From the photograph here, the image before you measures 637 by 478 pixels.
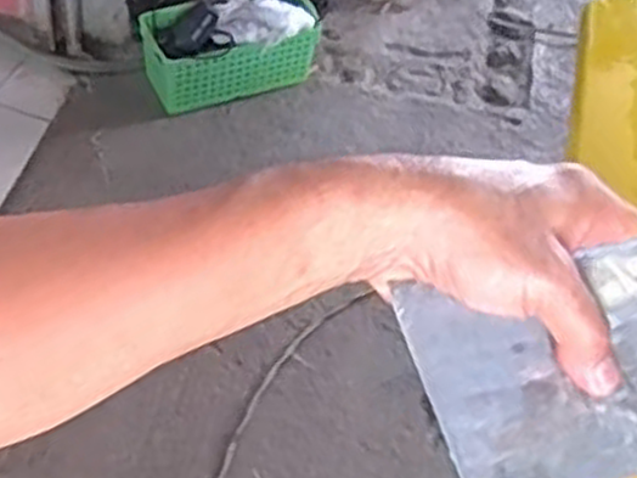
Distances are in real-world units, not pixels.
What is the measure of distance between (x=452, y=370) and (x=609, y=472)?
0.255ft

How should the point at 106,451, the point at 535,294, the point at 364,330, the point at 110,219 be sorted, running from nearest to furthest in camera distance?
the point at 110,219
the point at 535,294
the point at 106,451
the point at 364,330

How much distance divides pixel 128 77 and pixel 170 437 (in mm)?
723

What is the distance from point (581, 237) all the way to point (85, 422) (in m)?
0.86

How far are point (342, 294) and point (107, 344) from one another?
1.05 m

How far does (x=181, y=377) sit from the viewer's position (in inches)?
47.82

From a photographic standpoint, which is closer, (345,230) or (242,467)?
(345,230)

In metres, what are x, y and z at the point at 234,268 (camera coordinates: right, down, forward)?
(-0.033, 0.011, 0.361)

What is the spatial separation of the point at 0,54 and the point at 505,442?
1.45m

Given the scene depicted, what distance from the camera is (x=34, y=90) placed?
1.59 m

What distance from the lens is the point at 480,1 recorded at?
2.04 metres

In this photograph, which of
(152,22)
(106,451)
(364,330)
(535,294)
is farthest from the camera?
(152,22)

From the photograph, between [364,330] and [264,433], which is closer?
[264,433]

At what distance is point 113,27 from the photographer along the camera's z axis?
167.6 cm

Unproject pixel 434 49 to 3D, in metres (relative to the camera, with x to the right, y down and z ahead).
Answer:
(0.225, -0.374, 1.885)

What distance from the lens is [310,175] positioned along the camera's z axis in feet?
1.23

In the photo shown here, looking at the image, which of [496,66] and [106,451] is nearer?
[106,451]

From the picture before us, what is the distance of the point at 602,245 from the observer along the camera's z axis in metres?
0.42

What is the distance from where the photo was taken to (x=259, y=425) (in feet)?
3.92

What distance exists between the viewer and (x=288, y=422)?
121.1 centimetres

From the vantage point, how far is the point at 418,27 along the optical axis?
1925mm

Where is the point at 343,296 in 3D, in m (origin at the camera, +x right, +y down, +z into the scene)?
(0.033, 0.081, 1.359)

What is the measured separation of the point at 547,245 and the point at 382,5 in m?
1.63
